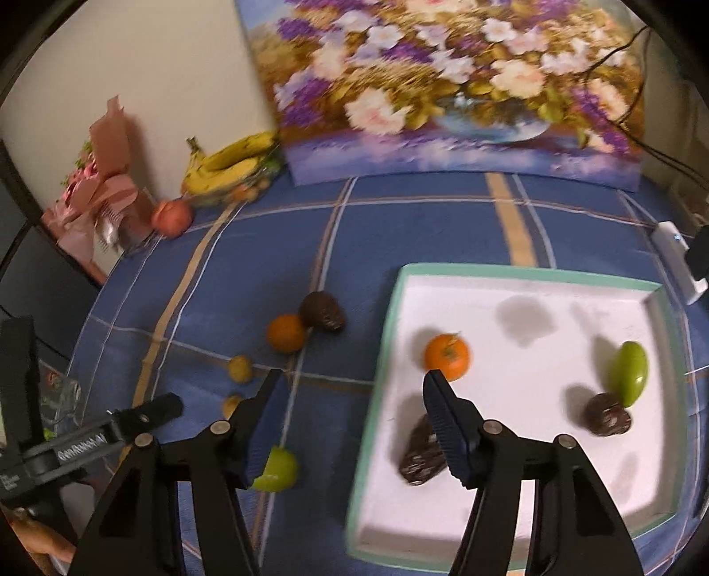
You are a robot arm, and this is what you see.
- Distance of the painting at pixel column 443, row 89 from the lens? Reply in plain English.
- I'd estimate 0.249 m.
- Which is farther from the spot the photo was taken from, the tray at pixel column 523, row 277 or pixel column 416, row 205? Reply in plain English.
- Pixel column 416, row 205, it's more distant.
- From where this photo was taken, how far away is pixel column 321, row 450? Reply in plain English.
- 0.191 m from the camera.
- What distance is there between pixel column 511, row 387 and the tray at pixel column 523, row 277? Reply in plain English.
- ~0.094 m
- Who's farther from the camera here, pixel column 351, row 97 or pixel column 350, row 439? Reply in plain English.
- Pixel column 351, row 97 is the farther one.
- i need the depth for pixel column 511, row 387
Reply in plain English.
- Roughly 0.175 m from the viewpoint.
